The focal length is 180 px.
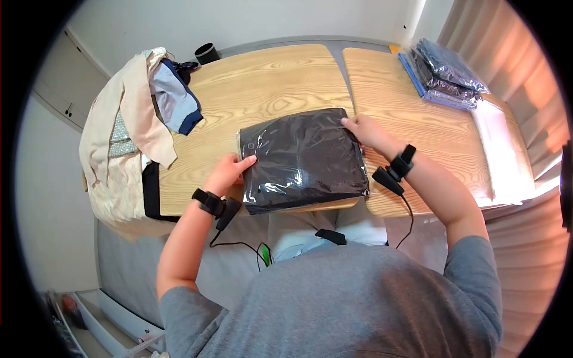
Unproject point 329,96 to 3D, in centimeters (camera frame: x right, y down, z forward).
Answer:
(9.2, -24.6, 45.4)

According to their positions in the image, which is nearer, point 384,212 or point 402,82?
point 384,212

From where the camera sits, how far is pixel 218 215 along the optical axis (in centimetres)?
34.1

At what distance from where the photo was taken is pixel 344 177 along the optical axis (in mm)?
343

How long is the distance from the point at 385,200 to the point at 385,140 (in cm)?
14.5

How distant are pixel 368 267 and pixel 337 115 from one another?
0.33m

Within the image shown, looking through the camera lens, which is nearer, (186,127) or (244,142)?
(244,142)

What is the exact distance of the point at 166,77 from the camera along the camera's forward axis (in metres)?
0.44

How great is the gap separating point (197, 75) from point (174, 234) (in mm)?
614

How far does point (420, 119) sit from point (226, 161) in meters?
0.52

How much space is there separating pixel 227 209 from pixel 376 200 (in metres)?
0.31

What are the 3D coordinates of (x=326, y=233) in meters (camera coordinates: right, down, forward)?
(0.085, 0.133, 0.503)

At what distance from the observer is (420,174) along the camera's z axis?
26.4cm

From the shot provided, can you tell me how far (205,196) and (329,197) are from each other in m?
0.23

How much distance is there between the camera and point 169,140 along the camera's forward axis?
1.506 ft

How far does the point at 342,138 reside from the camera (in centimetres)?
37.1

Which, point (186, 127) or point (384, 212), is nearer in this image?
point (384, 212)

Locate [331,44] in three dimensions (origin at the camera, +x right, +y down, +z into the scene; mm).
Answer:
(359, -1424, 1415)

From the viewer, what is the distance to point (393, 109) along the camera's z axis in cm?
42.1

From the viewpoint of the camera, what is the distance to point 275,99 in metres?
0.47

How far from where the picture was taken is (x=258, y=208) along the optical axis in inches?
14.32
